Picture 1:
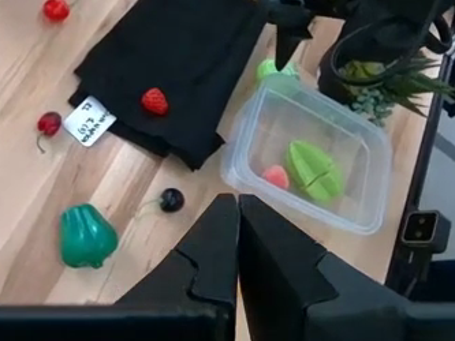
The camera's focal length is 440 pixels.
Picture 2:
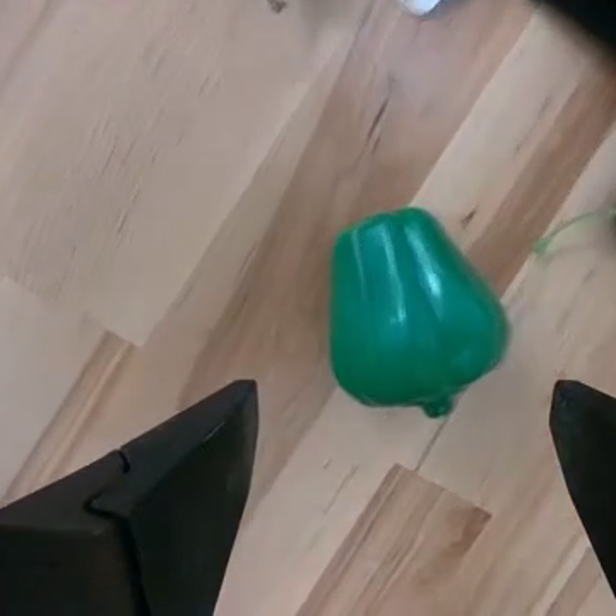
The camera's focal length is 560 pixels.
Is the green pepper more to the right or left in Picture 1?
left
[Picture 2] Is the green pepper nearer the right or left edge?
right
